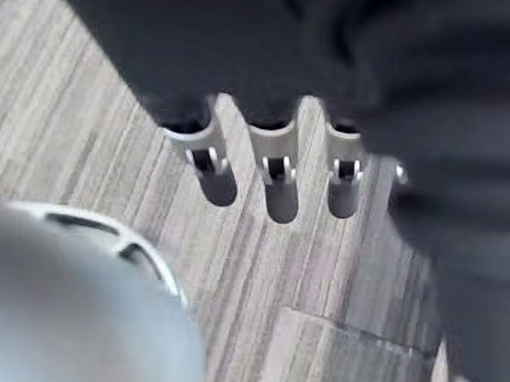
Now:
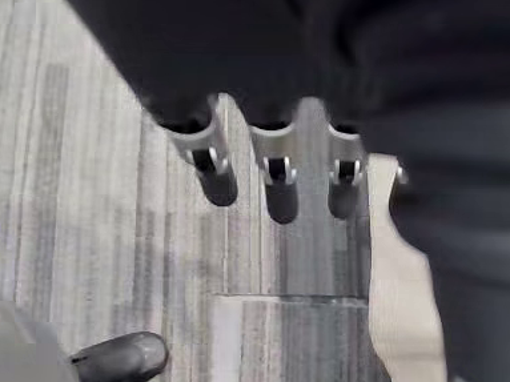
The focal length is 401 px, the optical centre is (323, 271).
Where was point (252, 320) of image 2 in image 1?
[309, 336]
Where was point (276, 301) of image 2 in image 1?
[332, 326]
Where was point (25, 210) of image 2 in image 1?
[149, 183]
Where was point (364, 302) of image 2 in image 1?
[403, 349]
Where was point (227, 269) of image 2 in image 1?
[300, 286]
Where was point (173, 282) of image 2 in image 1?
[253, 284]
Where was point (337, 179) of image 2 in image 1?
on the gripper
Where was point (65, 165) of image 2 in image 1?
hidden
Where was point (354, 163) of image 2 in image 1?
on the gripper
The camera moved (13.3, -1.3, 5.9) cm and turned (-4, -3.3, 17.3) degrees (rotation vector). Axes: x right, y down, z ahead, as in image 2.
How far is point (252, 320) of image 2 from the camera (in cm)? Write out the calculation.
In image 1: (309, 336)
Lens distortion: small
With the camera's turn undone = (309, 336) rotated by (4, 3.3, -17.3) degrees = (347, 306)
Parallax in x = 347 - 252 = 95 px
Pixels from centre = 347 - 323 = 24 px
Depth = (focal length * move right - pixels from centre * move ahead) / parallax = (401 * 13.3 - 24 * 5.9) / 95 = (5333.3 - 141.6) / 95 = 5191.7 / 95 = 54.6 cm
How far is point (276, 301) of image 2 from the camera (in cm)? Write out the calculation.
In image 1: (332, 326)
Lens distortion: small
With the camera's turn undone = (332, 326) rotated by (4, 3.3, -17.3) degrees = (366, 290)
Parallax in x = 366 - 276 = 90 px
Pixels from centre = 366 - 323 = 43 px
Depth = (focal length * move right - pixels from centre * move ahead) / parallax = (401 * 13.3 - 43 * 5.9) / 90 = (5333.3 - 253.7) / 90 = 5079.6 / 90 = 56.4 cm
